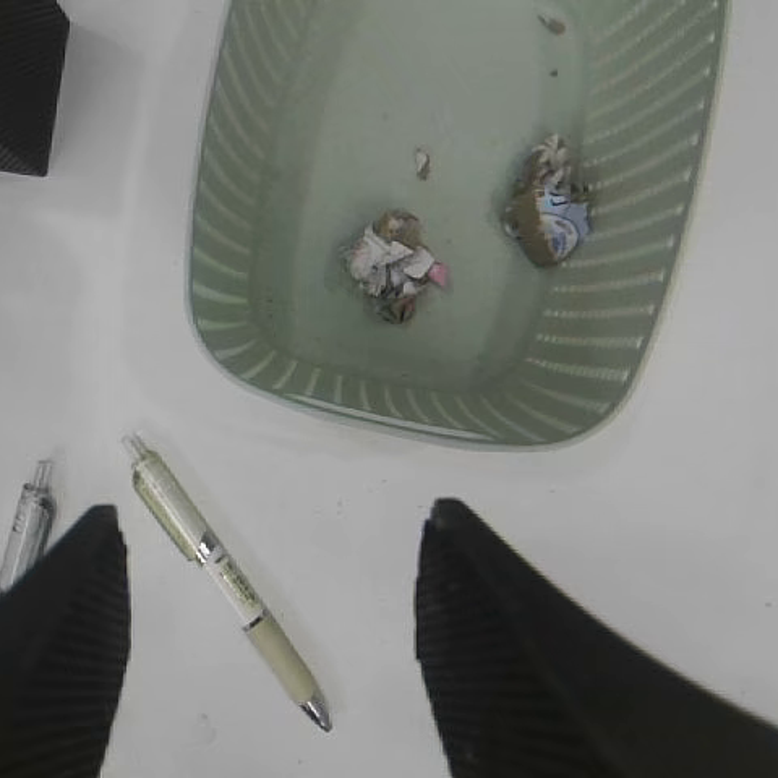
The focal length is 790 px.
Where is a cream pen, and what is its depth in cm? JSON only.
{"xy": [226, 585], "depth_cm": 33.4}
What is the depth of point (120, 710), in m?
0.342
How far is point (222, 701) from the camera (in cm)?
34.0
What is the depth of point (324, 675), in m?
0.339
